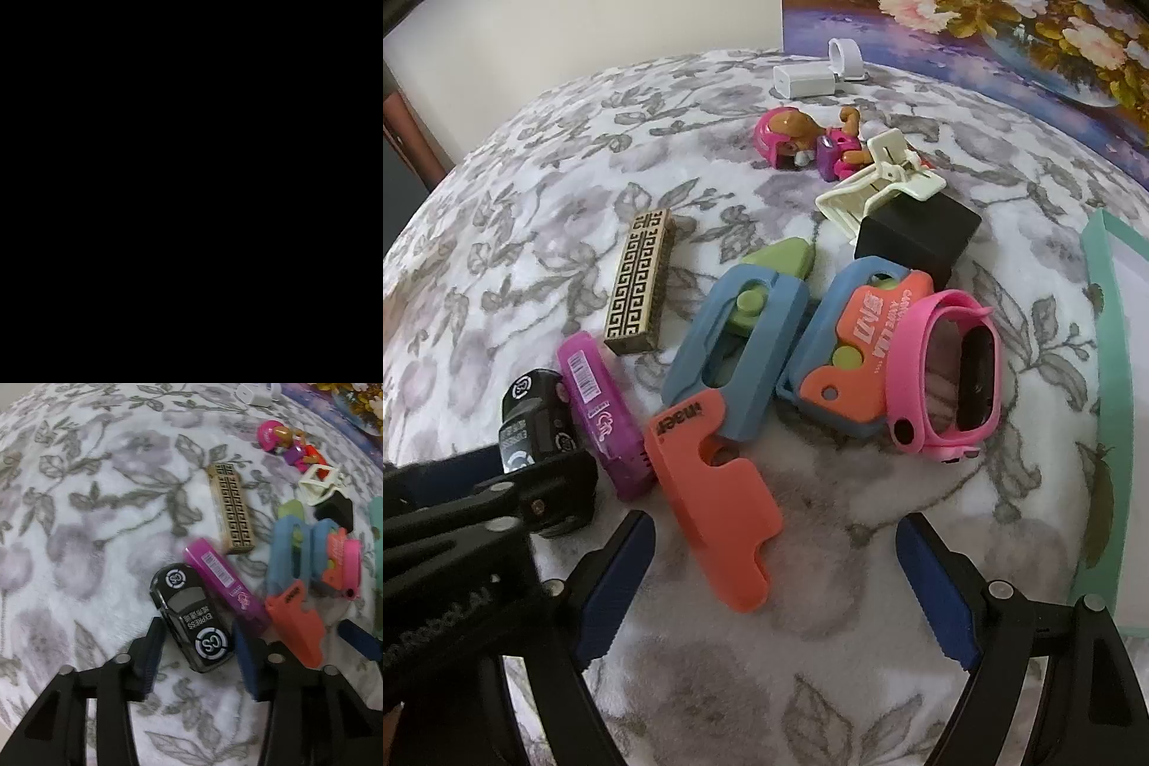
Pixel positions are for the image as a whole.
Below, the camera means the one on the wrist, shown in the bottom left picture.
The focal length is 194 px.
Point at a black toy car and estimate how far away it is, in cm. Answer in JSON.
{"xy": [193, 621], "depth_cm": 10.4}
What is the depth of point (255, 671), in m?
0.073
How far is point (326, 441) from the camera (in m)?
0.228
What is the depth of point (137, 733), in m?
0.102
